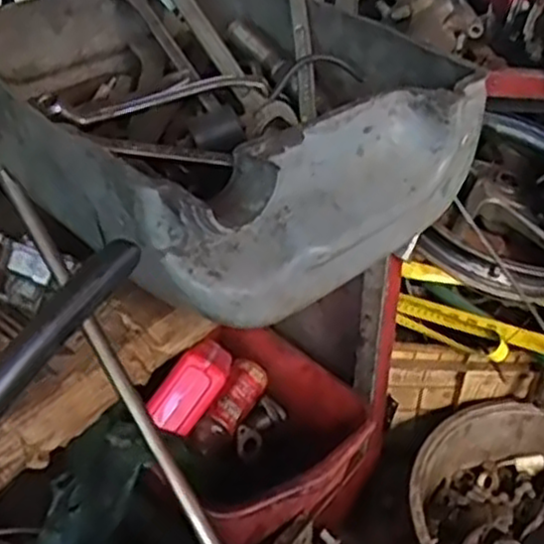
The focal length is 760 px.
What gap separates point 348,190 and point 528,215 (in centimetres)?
63.4

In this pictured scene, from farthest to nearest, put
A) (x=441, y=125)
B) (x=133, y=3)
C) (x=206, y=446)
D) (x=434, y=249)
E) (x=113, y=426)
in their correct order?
(x=434, y=249), (x=206, y=446), (x=113, y=426), (x=133, y=3), (x=441, y=125)

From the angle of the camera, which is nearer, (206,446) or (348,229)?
(348,229)

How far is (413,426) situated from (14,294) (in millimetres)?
731

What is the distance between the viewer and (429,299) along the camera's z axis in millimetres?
1013

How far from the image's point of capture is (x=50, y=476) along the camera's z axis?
0.906m

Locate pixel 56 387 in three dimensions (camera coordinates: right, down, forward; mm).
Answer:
(-133, 71, 487)

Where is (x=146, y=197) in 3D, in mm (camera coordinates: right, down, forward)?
(-71, -43, 437)

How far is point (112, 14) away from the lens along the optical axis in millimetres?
717

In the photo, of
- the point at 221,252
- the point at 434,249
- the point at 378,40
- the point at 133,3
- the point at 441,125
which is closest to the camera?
the point at 221,252

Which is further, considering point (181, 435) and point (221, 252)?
point (181, 435)

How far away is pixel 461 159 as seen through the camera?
0.556 m

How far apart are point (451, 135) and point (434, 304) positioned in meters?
0.494

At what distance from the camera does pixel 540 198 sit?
1026mm

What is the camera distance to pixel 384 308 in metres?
0.845

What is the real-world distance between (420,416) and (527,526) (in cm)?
20.1

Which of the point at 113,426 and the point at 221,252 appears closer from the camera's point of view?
the point at 221,252

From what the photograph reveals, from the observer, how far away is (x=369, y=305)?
847 mm

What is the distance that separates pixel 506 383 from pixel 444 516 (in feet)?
0.641

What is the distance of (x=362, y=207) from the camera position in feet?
1.672

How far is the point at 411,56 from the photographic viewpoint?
59.0 cm

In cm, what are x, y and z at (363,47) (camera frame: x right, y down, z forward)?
(7.8, -19.1, 63.5)

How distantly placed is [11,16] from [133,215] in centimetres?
31.1
